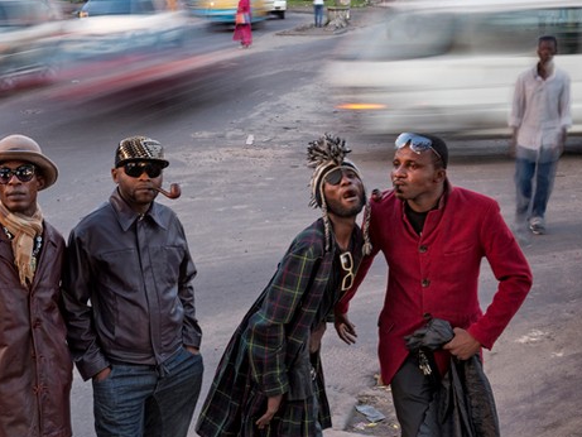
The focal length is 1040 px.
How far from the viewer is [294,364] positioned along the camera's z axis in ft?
12.4

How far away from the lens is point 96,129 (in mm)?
14744

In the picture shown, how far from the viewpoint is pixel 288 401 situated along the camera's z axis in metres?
3.82

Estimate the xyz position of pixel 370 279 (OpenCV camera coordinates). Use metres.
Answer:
(0.61, 0.47, 8.10)

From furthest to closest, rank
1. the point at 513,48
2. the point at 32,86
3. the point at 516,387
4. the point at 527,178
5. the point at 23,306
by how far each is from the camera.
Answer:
1. the point at 32,86
2. the point at 513,48
3. the point at 527,178
4. the point at 516,387
5. the point at 23,306

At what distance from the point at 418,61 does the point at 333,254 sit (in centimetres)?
886

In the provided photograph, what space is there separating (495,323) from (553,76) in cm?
553

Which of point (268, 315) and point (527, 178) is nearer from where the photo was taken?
point (268, 315)

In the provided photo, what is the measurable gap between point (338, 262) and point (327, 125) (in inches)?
460

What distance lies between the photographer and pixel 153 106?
17.7m

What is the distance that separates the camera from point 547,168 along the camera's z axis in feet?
29.2

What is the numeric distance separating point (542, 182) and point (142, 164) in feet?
19.6

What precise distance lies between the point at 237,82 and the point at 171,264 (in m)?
17.2

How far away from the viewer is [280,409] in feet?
12.6

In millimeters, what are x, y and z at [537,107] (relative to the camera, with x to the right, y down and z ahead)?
(1989, -889, 8723)

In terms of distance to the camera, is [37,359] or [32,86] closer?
[37,359]

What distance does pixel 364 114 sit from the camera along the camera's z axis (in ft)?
41.5

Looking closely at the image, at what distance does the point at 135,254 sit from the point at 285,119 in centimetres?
1247

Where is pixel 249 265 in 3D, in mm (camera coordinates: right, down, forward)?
(-331, 375, 8249)

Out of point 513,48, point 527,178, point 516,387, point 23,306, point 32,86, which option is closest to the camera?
point 23,306

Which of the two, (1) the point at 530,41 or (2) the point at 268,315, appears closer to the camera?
(2) the point at 268,315

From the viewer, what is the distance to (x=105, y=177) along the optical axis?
11187mm

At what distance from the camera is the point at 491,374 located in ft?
20.3
